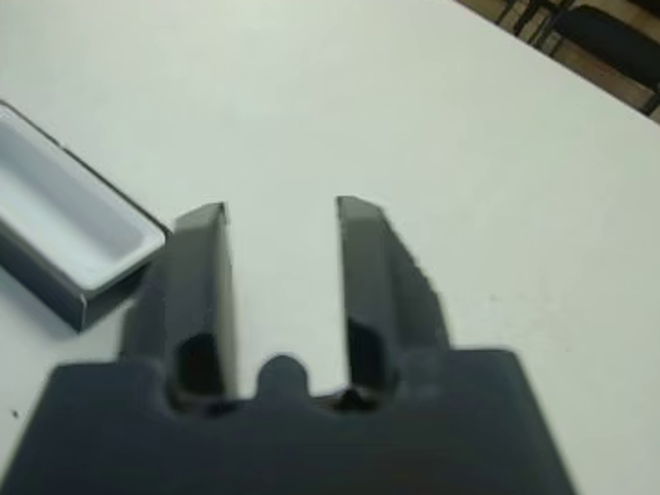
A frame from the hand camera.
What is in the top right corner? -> It looks like a dark chair, partly in view.
Could you estimate how far the spot at pixel (604, 73) is from the camera? Reply in plain English. -> It's about 2402mm away.
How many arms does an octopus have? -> Eight.
For this image, is the camera closer to the box @ (31, 196) or not, when compared with the spot at pixel (637, 136)? Return a boolean. -> True
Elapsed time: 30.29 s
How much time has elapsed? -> 30.29 s
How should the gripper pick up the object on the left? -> Grip it gently by one side wall.
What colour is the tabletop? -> White.
